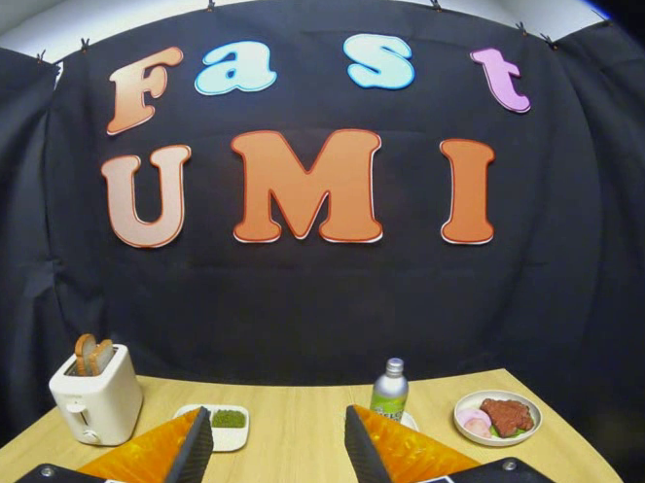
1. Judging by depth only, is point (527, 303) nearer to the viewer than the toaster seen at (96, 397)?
no
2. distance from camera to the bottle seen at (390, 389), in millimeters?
425
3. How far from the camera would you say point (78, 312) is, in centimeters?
76.2
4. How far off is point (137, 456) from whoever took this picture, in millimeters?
72
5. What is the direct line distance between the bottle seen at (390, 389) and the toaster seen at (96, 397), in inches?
18.5
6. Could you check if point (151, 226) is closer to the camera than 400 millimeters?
no
